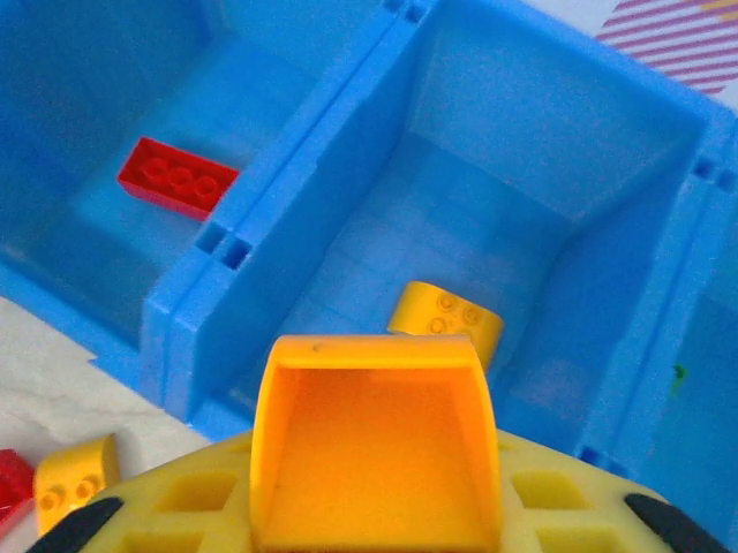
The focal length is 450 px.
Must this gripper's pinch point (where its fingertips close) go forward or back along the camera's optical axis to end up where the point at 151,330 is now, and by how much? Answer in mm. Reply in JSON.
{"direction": "forward", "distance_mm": 69}

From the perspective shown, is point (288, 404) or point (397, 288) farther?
point (397, 288)

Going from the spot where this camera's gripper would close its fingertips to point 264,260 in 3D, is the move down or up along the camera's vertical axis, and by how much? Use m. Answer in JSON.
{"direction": "up", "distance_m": 0.042}

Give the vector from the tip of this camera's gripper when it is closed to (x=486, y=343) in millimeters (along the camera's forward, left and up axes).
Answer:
(165, -68, -2)

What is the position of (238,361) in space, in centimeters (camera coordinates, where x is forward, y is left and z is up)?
(22.4, 6.2, -4.1)

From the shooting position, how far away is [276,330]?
26.1 cm

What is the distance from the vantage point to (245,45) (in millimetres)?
311

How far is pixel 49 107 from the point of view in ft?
0.76

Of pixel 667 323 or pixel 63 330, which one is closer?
pixel 667 323

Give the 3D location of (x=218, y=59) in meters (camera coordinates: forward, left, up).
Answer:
(0.310, 0.100, 0.151)

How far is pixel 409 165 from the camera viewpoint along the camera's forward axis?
301mm

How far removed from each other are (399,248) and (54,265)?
0.673 ft

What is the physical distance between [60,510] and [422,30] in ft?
0.93

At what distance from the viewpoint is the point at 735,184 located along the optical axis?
0.19 meters

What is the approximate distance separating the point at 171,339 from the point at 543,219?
0.24 m

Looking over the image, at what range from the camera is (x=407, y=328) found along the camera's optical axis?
25.7 cm

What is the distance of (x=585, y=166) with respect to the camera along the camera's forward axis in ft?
0.85

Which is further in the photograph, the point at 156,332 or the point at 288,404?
the point at 156,332

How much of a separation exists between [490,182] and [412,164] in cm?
5.4

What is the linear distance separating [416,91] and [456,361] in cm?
24.0

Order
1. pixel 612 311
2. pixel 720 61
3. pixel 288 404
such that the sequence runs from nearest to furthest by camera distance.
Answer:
pixel 288 404, pixel 612 311, pixel 720 61

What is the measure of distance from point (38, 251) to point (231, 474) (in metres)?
0.26

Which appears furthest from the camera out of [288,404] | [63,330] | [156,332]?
[63,330]

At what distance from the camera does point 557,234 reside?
11.58 inches

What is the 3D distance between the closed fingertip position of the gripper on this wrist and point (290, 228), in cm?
11.1

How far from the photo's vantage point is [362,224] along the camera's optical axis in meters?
0.29

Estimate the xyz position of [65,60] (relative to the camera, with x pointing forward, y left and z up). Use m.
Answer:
(0.224, 0.149, 0.109)
